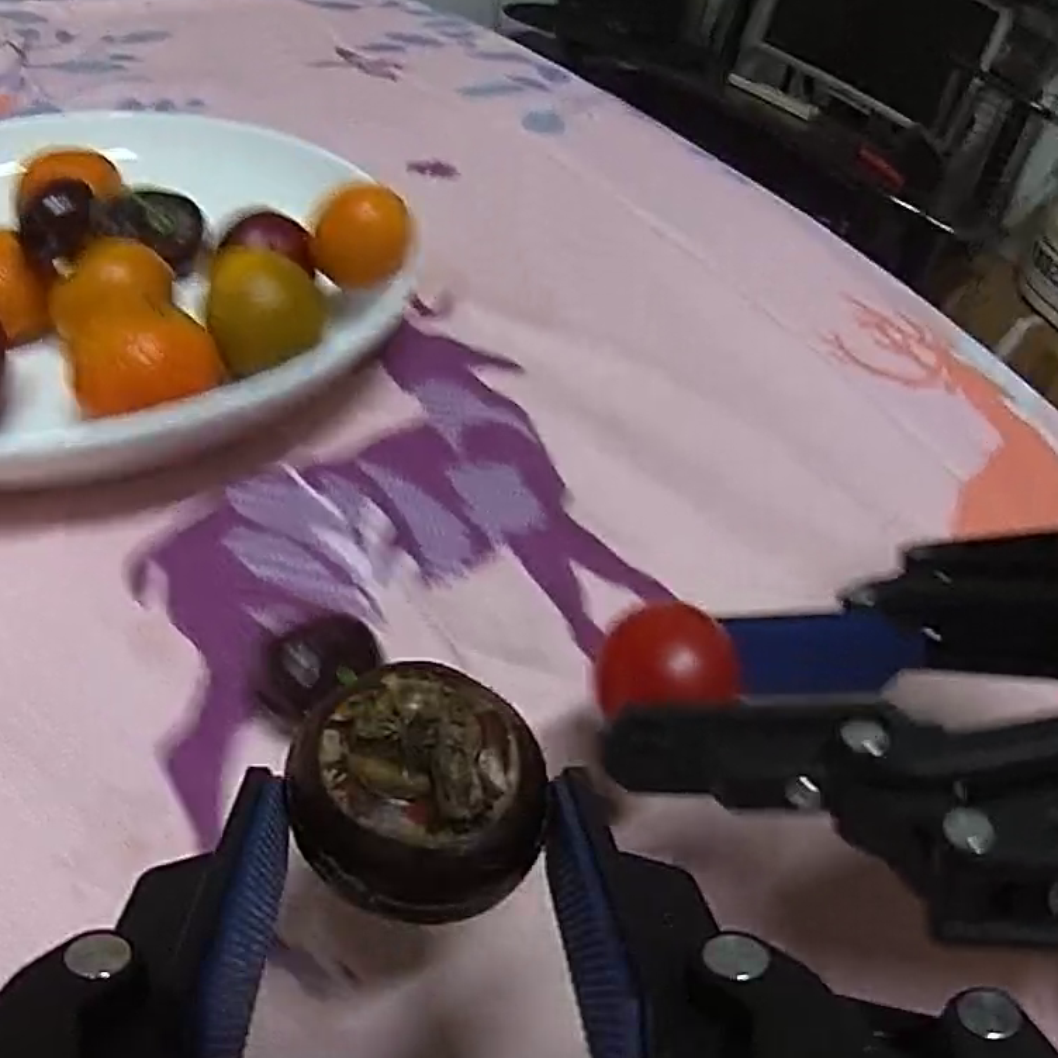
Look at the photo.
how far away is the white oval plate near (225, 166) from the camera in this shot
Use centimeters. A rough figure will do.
34
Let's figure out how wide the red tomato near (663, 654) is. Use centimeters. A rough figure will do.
3
